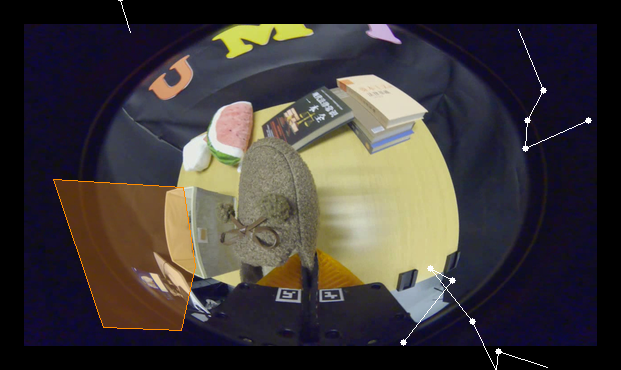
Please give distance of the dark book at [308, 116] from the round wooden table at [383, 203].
about 32.7 centimeters
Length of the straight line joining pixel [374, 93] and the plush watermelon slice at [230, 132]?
about 43.2 centimeters
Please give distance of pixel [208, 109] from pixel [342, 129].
about 70.1 centimeters
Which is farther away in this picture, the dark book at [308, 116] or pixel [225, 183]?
pixel [225, 183]
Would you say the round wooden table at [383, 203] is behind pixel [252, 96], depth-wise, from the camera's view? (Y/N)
N
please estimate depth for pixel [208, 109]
about 48.2 centimeters
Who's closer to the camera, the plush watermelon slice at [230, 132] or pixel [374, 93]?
pixel [374, 93]
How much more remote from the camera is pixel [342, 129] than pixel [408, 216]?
about 10.9 centimeters
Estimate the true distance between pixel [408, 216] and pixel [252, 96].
about 80.9 centimeters
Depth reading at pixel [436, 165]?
about 32.4 centimeters
